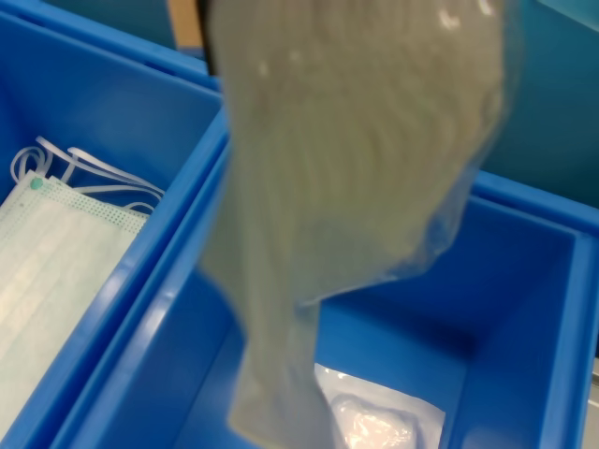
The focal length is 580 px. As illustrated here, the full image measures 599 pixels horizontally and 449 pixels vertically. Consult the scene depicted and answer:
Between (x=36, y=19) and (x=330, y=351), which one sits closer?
(x=36, y=19)

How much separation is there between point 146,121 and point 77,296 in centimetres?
10.2

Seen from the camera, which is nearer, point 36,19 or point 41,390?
point 41,390

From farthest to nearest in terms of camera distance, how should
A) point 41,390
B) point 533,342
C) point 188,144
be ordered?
point 188,144
point 533,342
point 41,390

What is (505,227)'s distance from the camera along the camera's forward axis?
239 mm

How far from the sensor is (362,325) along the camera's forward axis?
0.321 metres

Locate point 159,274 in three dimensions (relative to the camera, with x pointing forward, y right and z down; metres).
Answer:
(0.203, -0.050, 0.018)

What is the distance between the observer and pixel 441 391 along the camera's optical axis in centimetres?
30.5

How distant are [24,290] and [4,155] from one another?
8.0cm

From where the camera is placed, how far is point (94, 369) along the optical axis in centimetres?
18.9

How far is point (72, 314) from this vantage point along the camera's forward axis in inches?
11.97

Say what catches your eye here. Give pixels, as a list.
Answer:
- hanging cotton packet (356, 188)

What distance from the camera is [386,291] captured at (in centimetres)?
31.7

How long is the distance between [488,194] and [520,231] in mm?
23

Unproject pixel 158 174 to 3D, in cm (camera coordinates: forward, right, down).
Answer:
(32.3, -8.0, -2.7)

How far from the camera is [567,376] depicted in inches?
7.99

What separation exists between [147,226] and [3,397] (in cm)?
13.7

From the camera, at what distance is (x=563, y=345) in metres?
0.209
